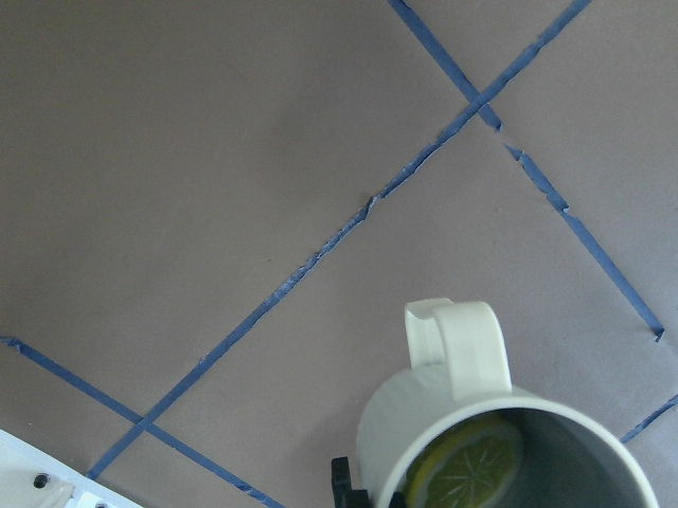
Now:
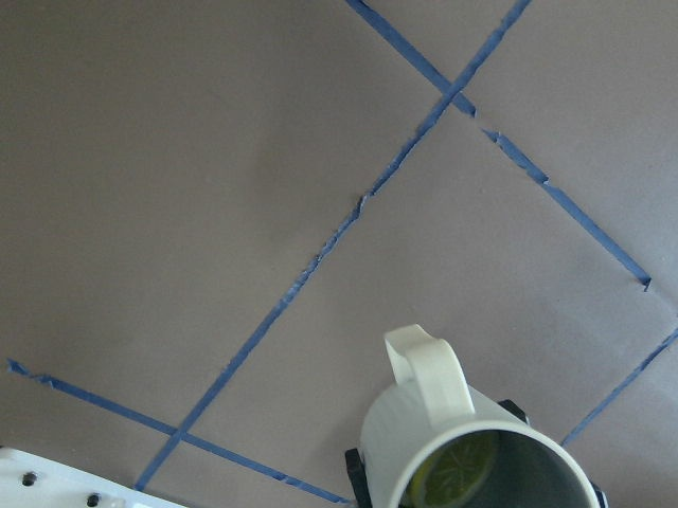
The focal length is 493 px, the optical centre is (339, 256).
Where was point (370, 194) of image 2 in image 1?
[380, 196]
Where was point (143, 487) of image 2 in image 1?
[97, 475]
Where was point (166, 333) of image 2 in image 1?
[147, 312]
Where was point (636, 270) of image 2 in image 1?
[649, 318]
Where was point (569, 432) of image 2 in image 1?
hidden
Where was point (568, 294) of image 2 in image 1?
[574, 334]
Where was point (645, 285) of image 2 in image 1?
[657, 335]
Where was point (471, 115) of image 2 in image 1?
[496, 129]
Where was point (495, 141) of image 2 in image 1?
[517, 159]
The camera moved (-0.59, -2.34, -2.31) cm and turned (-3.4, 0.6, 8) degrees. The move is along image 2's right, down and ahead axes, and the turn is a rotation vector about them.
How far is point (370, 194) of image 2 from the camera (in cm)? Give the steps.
Same point in image 1: (380, 196)
Lens distortion: small
With the camera's turn undone = (380, 196) rotated by (3.4, -0.6, -8) degrees = (364, 161)
Disparity in y = 161 - 194 = -33 px
Pixels from centre = 161 - 256 = -95 px
Depth = (focal length · move down - pixels from centre · move ahead) / disparity = (493 · (-2.34) - (-95) · (-2.31)) / (-33) = (-1153.62 - 219.45) / (-33) = -1373.07 / (-33) = 41.6 cm
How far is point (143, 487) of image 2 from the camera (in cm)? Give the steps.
Same point in image 1: (97, 475)
Lens distortion: small
With the camera's turn undone = (97, 475) rotated by (3.4, -0.6, -8) degrees = (127, 473)
Disparity in x = 127 - 143 = -16 px
Pixels from centre = 127 - 339 = -212 px
Depth = (focal length · move right - pixels from centre · move ahead) / disparity = (493 · (-0.59) - (-212) · (-2.31)) / (-16) = (-290.87 - 489.72) / (-16) = -780.59 / (-16) = 48.8 cm
